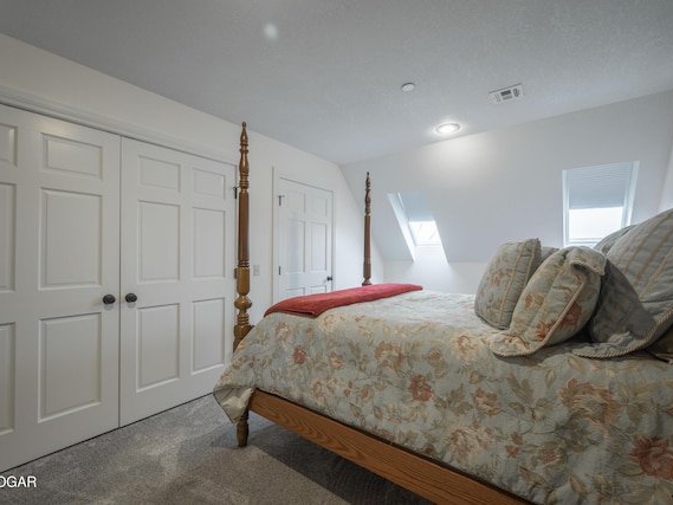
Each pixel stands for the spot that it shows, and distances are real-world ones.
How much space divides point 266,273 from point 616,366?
8.84 ft

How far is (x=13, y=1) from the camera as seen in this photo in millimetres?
1512

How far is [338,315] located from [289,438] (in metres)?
1.01

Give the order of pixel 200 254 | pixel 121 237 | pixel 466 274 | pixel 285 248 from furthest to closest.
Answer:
1. pixel 466 274
2. pixel 285 248
3. pixel 200 254
4. pixel 121 237

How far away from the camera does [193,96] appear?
2438 millimetres

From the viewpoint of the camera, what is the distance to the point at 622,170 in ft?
10.3

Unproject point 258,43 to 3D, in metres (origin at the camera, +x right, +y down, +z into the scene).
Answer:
(-0.46, -1.22, 1.85)

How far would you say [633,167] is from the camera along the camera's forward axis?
9.97 feet

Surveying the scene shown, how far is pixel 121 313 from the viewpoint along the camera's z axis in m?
2.18

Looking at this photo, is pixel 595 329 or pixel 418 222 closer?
pixel 595 329

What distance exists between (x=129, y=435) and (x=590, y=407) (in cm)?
249

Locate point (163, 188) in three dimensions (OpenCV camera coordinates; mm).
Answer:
(-1337, -492, 2417)

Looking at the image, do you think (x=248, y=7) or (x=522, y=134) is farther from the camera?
(x=522, y=134)

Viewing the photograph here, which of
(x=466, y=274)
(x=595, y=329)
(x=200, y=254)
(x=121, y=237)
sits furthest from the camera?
(x=466, y=274)

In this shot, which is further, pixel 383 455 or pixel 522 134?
pixel 522 134

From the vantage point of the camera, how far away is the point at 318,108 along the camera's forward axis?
8.70 feet

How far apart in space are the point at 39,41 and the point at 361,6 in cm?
186

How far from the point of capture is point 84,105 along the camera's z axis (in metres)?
2.03

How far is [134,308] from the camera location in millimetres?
2254

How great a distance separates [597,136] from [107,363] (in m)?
4.27

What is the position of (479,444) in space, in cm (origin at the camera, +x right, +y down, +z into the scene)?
(50, 67, 114)

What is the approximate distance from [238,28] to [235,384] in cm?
199

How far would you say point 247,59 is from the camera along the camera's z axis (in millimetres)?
1998
